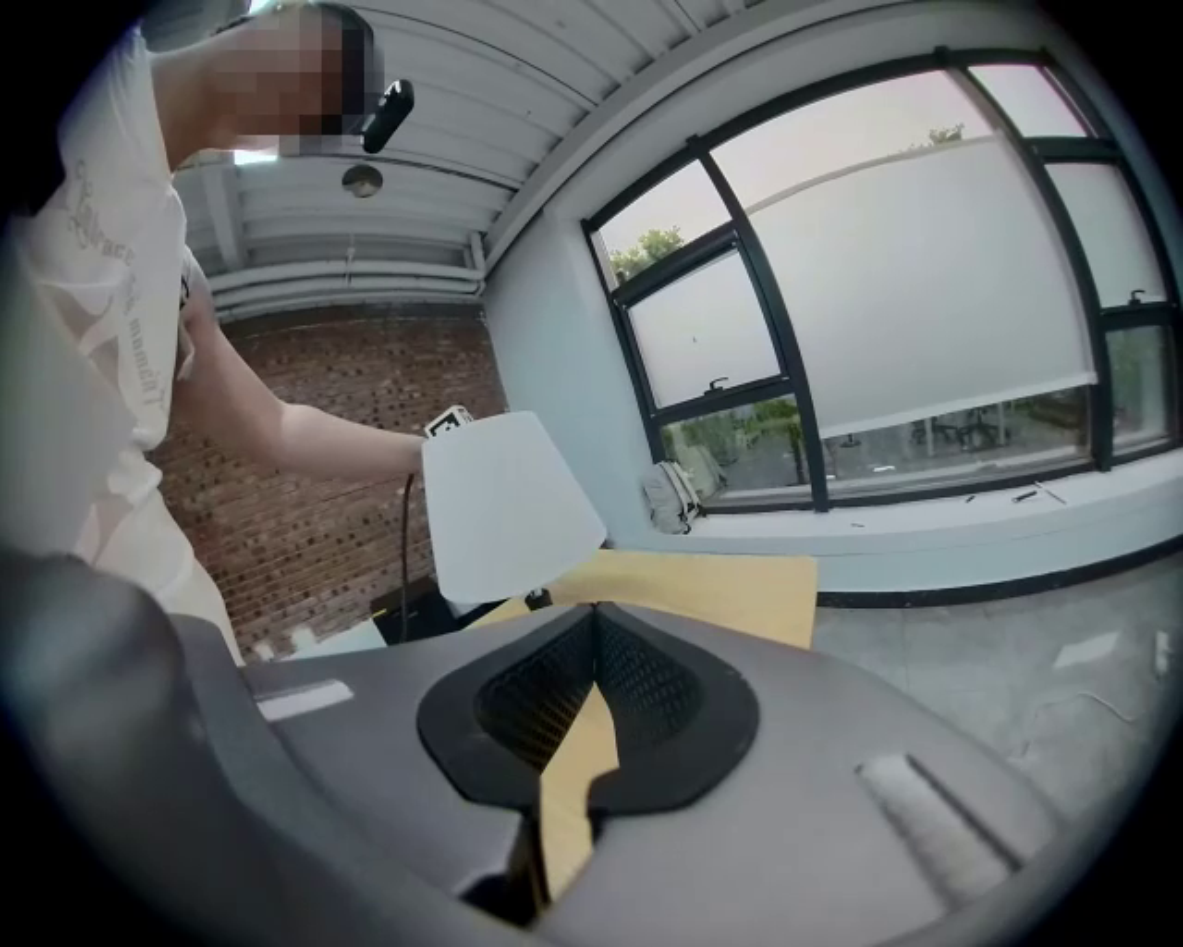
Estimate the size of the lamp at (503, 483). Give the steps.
True span ≈ 17.3 cm
Opposite edges: (487, 418), (530, 591)
Span in pixels = sqrt((530 - 487)^2 + (591 - 418)^2) = 178 px
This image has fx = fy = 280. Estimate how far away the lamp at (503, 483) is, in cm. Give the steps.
Depth = focal length * true span / span in pixels = 280 * 17.3 / 178 = 27.2 cm
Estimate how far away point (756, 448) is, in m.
1.473
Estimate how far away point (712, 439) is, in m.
1.649
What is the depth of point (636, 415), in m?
1.771
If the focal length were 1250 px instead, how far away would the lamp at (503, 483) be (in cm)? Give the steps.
Depth = focal length * true span / span in pixels = 1250 * 17.3 / 178 = 121.5 cm
